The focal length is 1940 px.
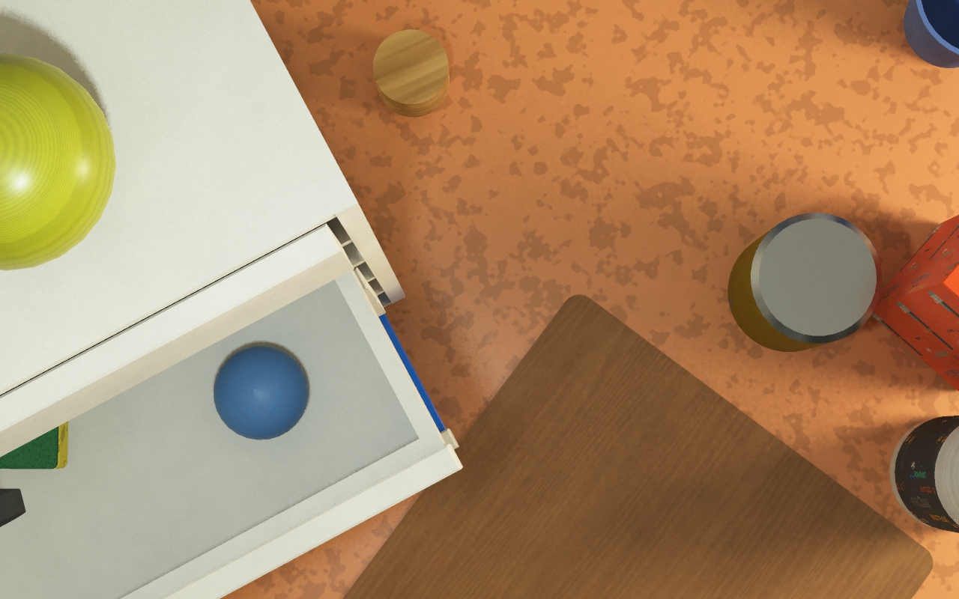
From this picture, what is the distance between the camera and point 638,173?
1.202 meters

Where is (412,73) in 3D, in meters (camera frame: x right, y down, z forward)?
(-0.040, -0.135, 1.160)

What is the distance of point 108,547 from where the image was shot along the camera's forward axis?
897 millimetres

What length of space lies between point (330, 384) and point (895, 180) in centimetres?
45.7

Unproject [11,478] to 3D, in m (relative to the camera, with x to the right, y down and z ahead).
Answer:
(-0.217, 0.083, 0.900)

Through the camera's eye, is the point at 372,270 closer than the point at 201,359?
No

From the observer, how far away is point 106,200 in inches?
27.31

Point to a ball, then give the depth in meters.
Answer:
[261,392], 0.860 meters

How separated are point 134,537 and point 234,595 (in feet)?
0.965

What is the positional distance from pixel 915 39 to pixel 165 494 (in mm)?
554

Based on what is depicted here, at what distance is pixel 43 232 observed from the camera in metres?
0.671

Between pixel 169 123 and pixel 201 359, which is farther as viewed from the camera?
pixel 201 359

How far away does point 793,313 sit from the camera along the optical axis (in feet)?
3.561

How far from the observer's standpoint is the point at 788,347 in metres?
1.143

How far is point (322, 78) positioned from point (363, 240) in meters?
0.386

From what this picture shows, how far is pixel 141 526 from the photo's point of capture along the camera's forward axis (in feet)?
2.946

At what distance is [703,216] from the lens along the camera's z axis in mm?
1200

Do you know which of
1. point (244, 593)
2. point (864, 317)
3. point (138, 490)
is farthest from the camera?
point (244, 593)
